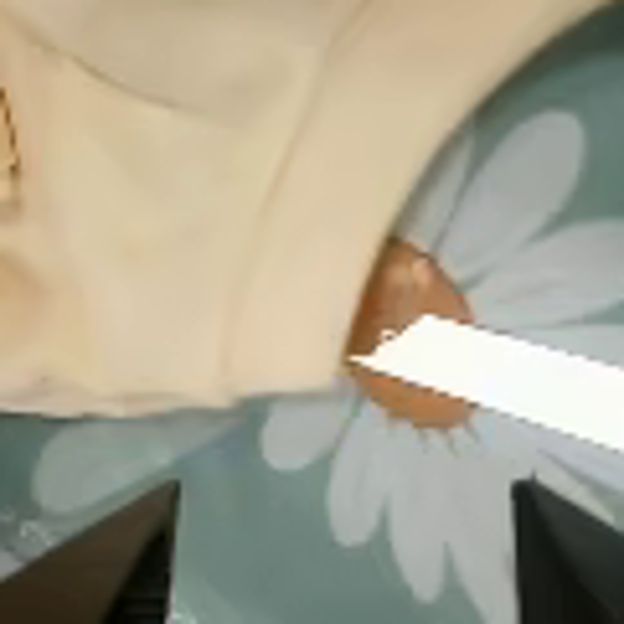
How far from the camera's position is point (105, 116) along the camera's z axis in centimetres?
25.4

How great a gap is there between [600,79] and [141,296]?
13.0cm

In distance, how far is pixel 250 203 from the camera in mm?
241

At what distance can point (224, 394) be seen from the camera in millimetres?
270

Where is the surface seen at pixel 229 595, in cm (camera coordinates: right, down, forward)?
(-2.3, 7.9, 33.3)

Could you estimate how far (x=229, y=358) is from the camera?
26.6 cm

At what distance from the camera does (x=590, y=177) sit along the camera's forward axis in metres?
0.18

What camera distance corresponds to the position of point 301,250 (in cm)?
23.9

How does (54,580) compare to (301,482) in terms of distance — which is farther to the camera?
(301,482)

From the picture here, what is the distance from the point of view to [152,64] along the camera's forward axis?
233mm

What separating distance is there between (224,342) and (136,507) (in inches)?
3.44

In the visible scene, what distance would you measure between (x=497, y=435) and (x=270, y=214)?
0.06 meters

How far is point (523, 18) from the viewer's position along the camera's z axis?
0.18 meters

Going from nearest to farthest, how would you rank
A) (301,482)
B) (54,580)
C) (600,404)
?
(54,580), (600,404), (301,482)

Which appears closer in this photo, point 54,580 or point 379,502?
point 54,580

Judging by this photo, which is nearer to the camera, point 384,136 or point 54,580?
point 54,580

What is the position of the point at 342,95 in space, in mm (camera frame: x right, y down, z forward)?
(6, -39, 214)

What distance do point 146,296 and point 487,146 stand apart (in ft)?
0.33

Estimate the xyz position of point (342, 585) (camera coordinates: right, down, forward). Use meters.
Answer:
(0.008, 0.067, 0.291)

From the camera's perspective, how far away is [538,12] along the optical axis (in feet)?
0.58

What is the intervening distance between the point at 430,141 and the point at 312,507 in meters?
0.12

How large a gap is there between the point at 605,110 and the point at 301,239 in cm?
7.8

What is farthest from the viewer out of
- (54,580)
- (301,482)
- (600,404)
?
(301,482)
